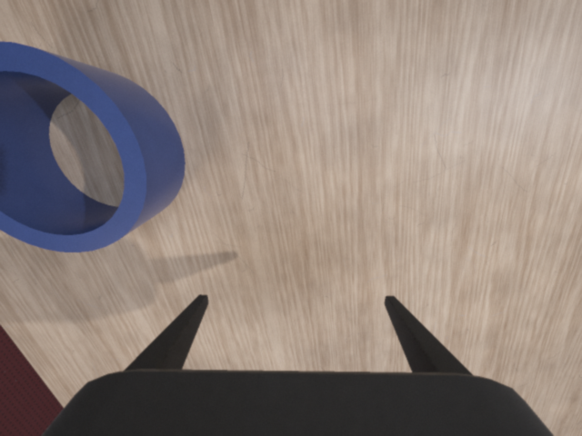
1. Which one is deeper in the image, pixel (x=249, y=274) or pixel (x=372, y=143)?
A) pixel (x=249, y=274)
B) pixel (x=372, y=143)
A)
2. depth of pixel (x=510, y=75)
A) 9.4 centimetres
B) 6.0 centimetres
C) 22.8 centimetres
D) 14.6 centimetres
D)
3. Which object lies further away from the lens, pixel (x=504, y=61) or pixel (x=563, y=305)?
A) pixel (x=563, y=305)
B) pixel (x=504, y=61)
A)
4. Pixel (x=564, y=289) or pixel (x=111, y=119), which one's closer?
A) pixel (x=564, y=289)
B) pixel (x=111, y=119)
B)
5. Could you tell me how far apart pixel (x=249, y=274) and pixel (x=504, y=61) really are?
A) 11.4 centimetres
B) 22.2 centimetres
B)
